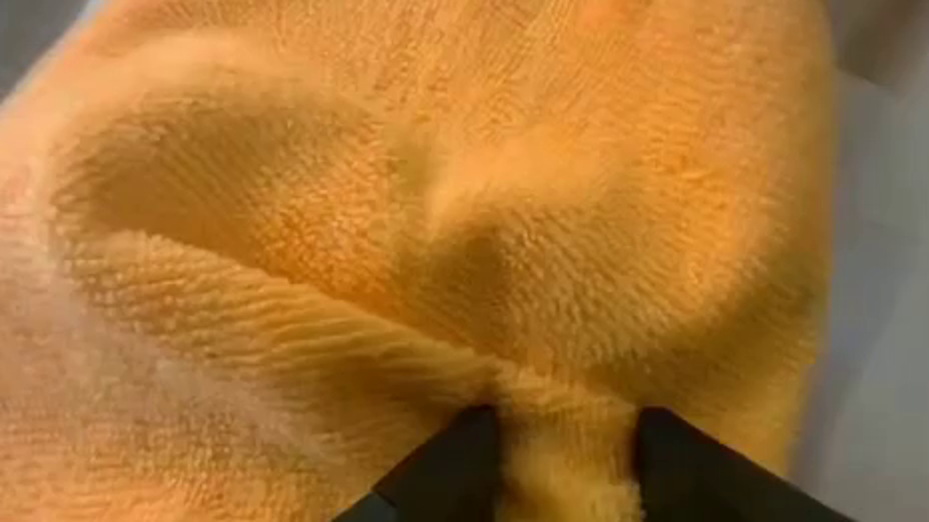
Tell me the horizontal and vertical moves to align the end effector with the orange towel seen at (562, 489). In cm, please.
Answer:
0.3 left, then 0.1 down
